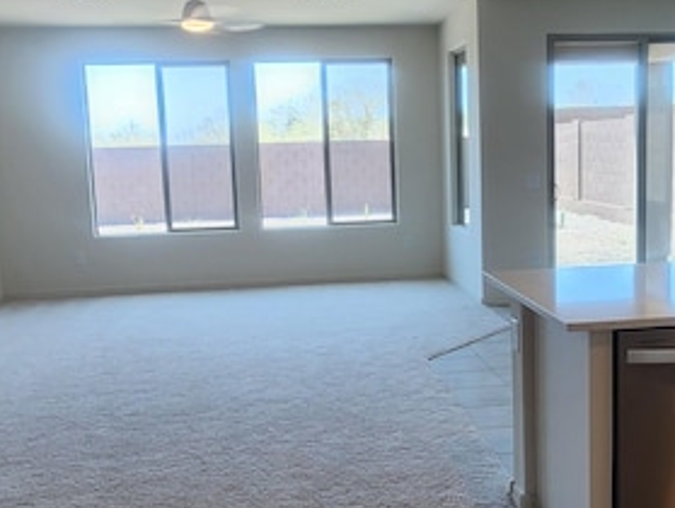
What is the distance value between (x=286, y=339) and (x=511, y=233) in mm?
2278

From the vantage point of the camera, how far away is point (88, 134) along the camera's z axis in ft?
31.7

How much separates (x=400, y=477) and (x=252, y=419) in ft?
3.94

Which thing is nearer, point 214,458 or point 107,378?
point 214,458

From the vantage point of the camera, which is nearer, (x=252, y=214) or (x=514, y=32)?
(x=514, y=32)

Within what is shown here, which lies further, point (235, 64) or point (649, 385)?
point (235, 64)

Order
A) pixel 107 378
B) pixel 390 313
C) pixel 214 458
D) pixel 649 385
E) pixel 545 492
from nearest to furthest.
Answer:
pixel 649 385 → pixel 545 492 → pixel 214 458 → pixel 107 378 → pixel 390 313

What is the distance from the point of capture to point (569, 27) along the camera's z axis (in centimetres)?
802

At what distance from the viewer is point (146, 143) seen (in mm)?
9773

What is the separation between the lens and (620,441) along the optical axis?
9.15ft

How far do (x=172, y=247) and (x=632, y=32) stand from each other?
484 cm

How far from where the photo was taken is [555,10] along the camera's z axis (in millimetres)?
7987

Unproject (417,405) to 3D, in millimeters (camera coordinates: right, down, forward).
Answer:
(435, 819, 5071)

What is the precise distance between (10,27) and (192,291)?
296 centimetres

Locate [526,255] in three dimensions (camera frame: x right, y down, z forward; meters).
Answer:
(1.62, 0.02, 8.05)

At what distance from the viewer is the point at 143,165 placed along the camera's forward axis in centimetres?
980

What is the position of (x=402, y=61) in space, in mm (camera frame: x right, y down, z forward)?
(673, -1911, 9735)

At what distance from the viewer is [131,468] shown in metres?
4.25

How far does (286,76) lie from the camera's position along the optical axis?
9797 millimetres

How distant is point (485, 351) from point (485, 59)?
9.15 feet

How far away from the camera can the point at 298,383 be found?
5.64 m

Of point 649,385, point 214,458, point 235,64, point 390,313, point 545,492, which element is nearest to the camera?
point 649,385

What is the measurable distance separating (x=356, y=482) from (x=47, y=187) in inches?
259
